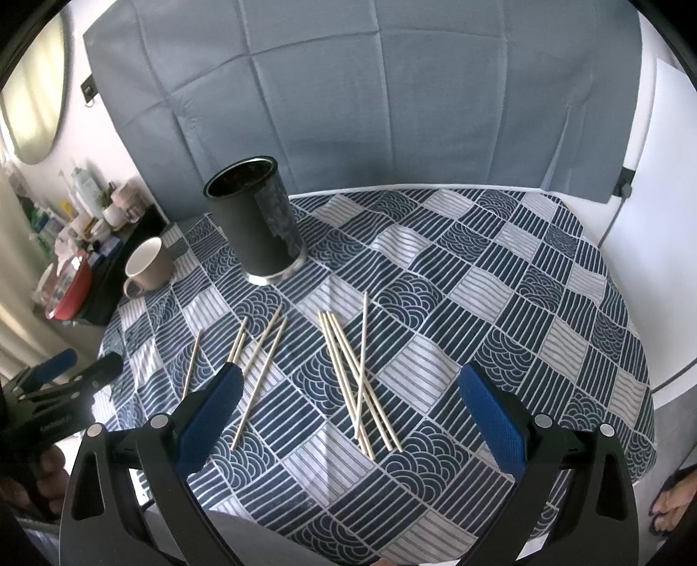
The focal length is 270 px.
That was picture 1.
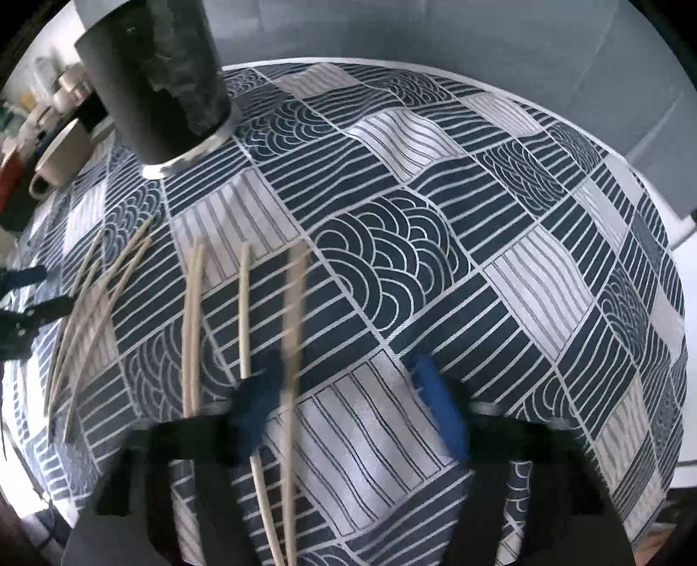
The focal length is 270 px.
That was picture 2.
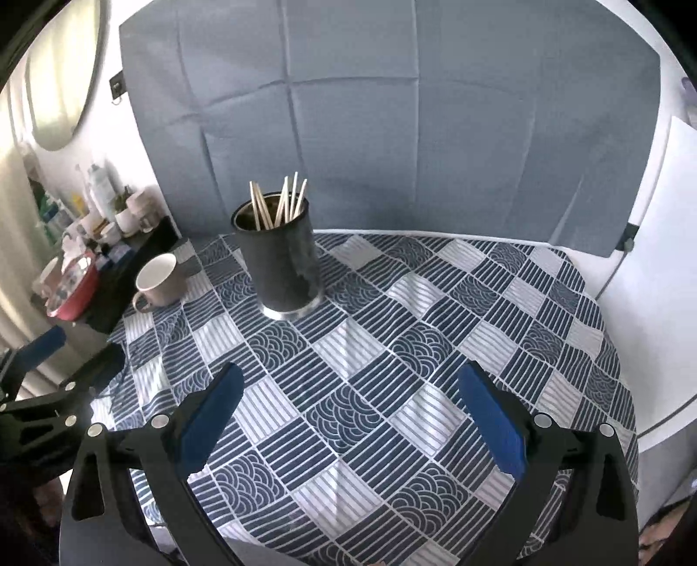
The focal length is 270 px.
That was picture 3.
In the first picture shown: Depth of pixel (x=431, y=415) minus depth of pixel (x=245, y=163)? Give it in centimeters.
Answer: roughly -8.5 cm
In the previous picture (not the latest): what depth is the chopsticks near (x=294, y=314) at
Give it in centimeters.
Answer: roughly 13.4 cm
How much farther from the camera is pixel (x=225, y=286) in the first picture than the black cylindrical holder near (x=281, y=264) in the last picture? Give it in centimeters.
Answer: 7.4 cm
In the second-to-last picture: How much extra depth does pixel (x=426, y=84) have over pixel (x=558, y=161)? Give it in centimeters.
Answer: roughly 3.4 cm
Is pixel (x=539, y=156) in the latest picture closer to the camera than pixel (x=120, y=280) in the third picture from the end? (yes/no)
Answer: yes
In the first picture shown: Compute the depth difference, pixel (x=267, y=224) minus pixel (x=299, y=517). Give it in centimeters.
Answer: roughly 13.1 cm
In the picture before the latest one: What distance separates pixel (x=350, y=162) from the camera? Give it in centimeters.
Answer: roughly 17.2 cm
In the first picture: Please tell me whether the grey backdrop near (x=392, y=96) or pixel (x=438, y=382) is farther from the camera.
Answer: the grey backdrop near (x=392, y=96)
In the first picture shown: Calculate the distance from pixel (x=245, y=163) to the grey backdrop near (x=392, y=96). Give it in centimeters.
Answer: roughly 25.9 cm
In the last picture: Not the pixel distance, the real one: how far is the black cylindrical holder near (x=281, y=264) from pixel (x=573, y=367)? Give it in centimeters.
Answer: roughly 47.9 cm
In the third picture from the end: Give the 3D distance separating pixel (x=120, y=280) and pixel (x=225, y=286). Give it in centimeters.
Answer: roughly 31.1 cm
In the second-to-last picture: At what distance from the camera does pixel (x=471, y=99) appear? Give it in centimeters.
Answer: roughly 21.6 cm
